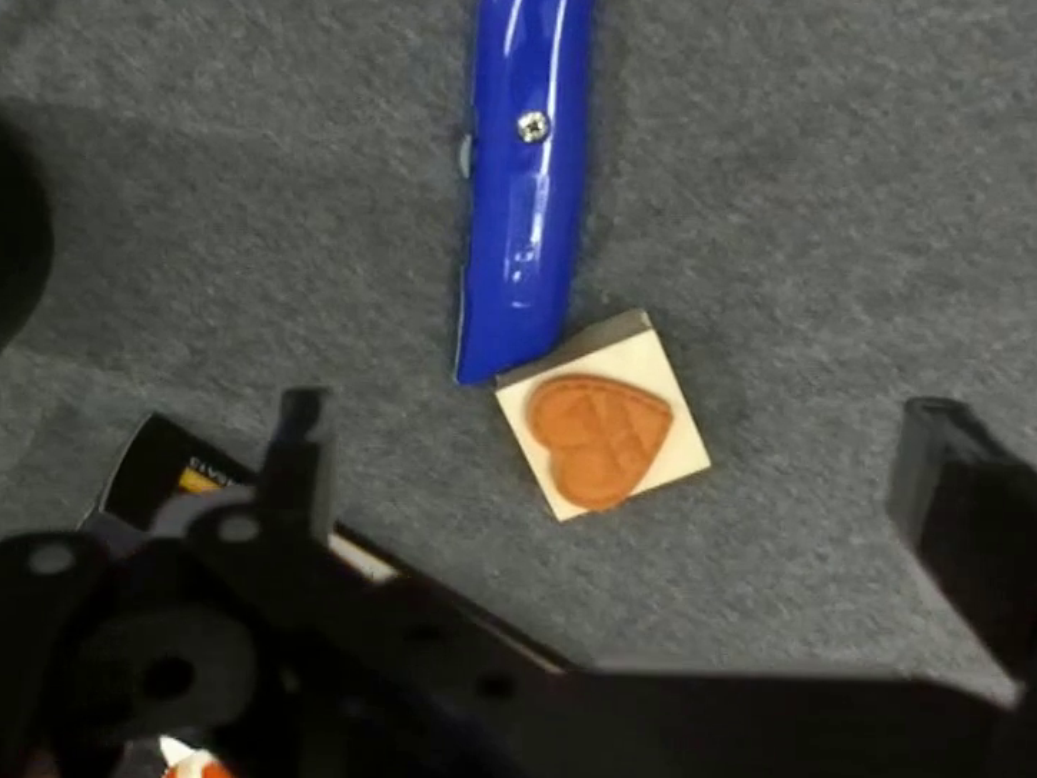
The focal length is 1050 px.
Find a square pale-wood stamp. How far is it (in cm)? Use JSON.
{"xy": [602, 441], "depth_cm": 32.4}
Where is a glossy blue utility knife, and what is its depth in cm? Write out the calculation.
Location: (528, 173)
Endpoints: (470, 140), (587, 147)
Apparent size = √((587 − 470)² + (147 − 140)²) = 117 px
True size ≈ 3.3 cm
Depth = focal length × true size / apparent size = 1050 × 3.3 / 117 = 29.6 cm
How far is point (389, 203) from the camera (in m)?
0.319
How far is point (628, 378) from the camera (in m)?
0.320
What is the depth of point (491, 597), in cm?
37.6
